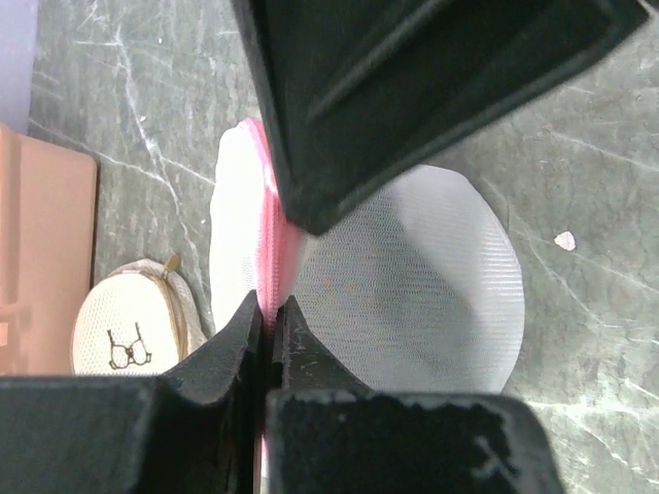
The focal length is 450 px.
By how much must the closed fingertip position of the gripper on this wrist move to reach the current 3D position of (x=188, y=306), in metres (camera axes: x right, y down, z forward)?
(-0.102, 0.032, 0.221)

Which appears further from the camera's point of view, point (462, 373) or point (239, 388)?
point (462, 373)

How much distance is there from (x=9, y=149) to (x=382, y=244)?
365mm

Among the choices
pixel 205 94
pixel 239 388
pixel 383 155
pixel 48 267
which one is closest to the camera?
pixel 239 388

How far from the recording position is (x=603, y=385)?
0.759 ft

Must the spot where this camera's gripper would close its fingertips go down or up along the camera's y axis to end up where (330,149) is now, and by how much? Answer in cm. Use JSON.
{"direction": "up", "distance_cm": 4.0}

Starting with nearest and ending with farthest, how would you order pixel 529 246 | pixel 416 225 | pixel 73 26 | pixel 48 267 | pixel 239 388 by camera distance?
pixel 239 388 < pixel 416 225 < pixel 529 246 < pixel 48 267 < pixel 73 26

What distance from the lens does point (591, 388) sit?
0.234 meters

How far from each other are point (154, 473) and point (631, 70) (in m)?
0.274

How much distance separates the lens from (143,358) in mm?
386

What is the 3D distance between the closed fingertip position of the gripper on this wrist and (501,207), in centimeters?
16.4

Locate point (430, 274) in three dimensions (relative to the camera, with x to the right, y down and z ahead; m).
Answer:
(0.048, 0.013, 0.219)

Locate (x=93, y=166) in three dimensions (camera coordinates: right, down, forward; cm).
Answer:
(-25.4, -8.7, 45.8)

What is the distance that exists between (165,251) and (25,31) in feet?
1.329

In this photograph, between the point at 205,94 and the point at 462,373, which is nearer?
the point at 462,373

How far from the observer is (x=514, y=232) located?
254mm

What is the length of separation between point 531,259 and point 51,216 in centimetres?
41.9

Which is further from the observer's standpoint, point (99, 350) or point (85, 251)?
point (85, 251)

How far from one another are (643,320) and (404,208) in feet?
0.415

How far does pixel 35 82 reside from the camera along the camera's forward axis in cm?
55.3

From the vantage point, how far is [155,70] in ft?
1.388

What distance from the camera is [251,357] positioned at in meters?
0.089

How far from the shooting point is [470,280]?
0.764 ft

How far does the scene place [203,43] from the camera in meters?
0.389

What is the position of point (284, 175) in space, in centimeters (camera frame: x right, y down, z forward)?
(-1.1, -1.7, 10.7)

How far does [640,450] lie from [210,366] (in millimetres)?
234

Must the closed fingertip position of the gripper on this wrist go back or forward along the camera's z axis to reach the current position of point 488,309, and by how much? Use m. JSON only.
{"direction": "forward", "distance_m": 0.089}
